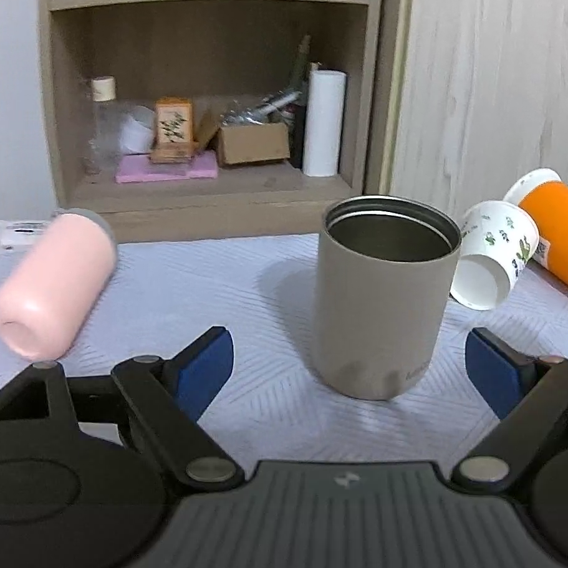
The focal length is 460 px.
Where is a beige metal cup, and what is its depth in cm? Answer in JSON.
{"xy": [383, 300], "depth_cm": 22.2}
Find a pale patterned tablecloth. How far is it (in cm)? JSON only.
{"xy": [227, 278], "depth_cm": 35.9}
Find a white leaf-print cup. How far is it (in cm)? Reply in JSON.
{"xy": [495, 262], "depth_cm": 33.0}
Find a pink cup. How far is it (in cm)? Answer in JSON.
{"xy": [55, 287], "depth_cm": 24.3}
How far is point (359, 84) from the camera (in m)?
0.689
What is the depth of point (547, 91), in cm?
69.7
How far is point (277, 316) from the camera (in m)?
0.325
